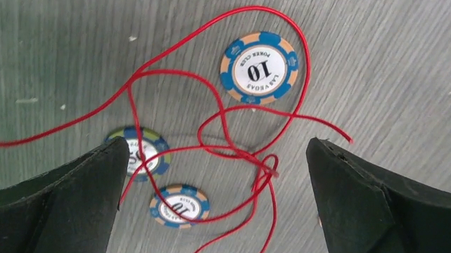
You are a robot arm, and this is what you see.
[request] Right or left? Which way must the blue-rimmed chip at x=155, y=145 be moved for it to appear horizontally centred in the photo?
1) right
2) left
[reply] 1)
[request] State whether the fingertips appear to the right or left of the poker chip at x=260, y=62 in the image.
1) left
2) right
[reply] 1)
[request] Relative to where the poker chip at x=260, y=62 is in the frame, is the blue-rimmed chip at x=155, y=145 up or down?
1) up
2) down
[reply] 2)
